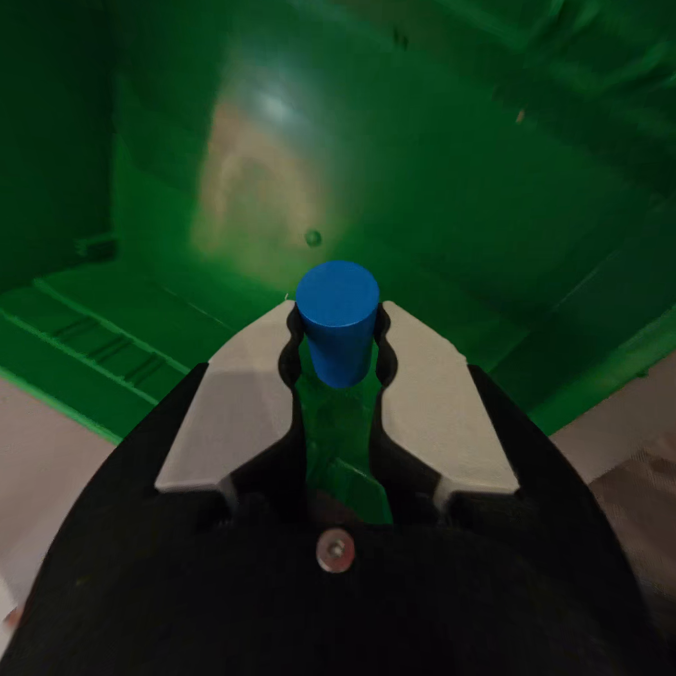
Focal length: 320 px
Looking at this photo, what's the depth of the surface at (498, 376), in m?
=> 0.184 meters
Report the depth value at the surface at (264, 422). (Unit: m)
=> 0.075 meters
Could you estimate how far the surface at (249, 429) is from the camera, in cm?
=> 7.3 centimeters
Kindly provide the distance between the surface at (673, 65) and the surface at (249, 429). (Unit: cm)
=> 12.1 centimeters
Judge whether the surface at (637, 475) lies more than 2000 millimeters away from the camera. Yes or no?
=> No
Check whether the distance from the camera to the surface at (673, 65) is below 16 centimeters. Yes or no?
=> Yes
